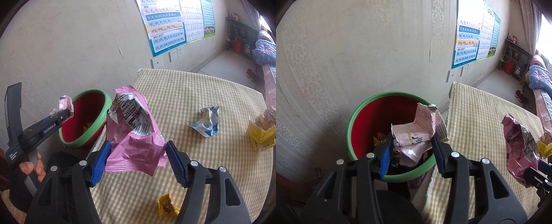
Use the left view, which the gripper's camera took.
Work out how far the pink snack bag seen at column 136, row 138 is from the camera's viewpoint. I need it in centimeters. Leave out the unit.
11.3

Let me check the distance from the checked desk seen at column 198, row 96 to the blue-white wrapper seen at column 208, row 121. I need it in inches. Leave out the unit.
4.3

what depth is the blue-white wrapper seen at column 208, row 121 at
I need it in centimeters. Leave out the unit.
18.9

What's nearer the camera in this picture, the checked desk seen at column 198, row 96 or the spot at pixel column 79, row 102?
checked desk seen at column 198, row 96

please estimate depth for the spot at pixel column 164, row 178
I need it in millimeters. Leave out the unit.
183

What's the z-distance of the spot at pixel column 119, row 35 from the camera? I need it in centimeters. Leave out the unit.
40.5

